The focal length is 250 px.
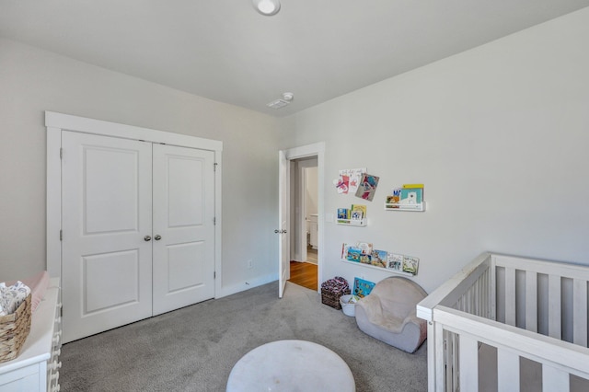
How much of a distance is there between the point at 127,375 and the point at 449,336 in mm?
2200

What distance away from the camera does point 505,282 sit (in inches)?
75.3

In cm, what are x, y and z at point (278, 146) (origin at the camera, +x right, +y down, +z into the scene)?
(-26, -79, 400)

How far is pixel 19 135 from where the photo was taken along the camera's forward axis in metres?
2.06

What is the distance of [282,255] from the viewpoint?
11.4ft

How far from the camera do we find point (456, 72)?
2.24 m

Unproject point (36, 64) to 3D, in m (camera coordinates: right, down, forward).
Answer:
(-2.22, -1.13, 2.13)

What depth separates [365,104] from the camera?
2.92 meters

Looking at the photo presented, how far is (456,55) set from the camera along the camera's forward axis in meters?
2.23

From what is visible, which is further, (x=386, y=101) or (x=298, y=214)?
(x=298, y=214)

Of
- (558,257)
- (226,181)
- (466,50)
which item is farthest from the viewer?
(226,181)

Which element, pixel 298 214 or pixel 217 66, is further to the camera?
pixel 298 214

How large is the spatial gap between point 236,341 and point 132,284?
130 cm

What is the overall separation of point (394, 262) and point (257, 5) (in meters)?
2.57

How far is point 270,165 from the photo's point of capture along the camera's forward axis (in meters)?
3.88

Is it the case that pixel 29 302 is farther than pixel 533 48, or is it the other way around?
pixel 533 48

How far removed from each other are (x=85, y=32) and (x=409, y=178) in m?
3.08

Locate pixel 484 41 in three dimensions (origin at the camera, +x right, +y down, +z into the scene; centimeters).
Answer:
(158, -128, 205)

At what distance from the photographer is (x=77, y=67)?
2312mm

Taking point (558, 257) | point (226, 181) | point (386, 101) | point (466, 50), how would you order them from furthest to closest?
point (226, 181) > point (386, 101) > point (466, 50) > point (558, 257)

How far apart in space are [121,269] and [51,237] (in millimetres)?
648

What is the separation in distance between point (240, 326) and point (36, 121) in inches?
103

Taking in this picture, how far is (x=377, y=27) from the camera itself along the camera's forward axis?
186 cm
